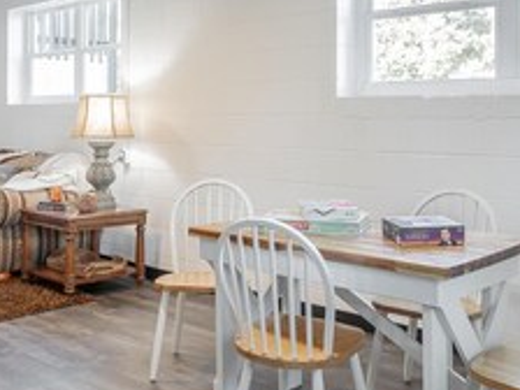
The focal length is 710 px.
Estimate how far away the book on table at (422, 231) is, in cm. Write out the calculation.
Edge pixels: (381, 231), (465, 231)
Actual size ≈ 28.8 cm
Size in pixels = 465 − 381 = 84 px
Depth = focal length × actual size ÷ size in pixels = 710 × 28.8 ÷ 84 = 243.4 cm
